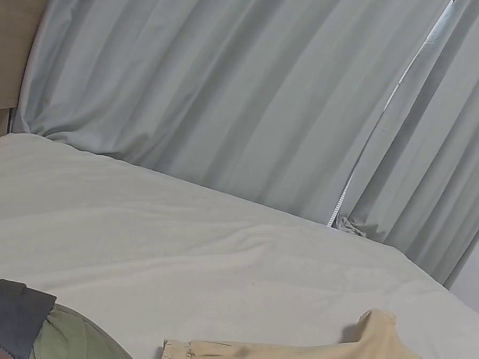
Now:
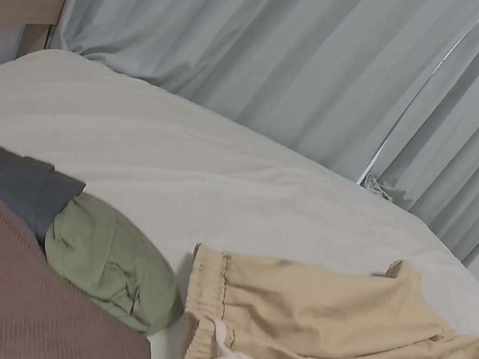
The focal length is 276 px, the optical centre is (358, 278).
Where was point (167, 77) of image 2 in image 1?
[129, 150]
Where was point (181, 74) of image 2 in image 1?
[142, 144]
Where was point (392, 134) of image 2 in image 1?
[355, 172]
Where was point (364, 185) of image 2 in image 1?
[335, 225]
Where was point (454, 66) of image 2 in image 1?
[406, 96]
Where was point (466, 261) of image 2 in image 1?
[448, 283]
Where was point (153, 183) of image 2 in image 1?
[119, 278]
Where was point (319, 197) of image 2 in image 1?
[287, 252]
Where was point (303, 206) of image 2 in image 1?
[270, 268]
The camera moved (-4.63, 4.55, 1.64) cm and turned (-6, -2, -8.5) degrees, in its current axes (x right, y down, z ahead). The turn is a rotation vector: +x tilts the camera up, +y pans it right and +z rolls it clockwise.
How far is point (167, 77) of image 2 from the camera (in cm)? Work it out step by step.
In image 1: (129, 150)
Lens distortion: too large to triangulate
Depth ≈ 69.5 cm
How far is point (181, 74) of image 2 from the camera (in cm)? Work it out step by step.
In image 1: (142, 144)
Lens distortion: too large to triangulate
Depth ≈ 71.2 cm
